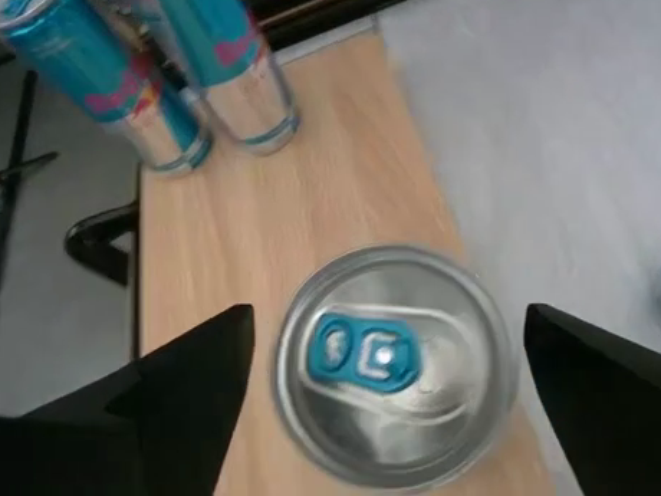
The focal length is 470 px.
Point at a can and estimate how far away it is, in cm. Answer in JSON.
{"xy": [39, 15], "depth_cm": 20.7}
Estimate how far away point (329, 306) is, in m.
0.11
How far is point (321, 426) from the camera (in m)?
0.10
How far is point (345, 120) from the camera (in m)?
0.30
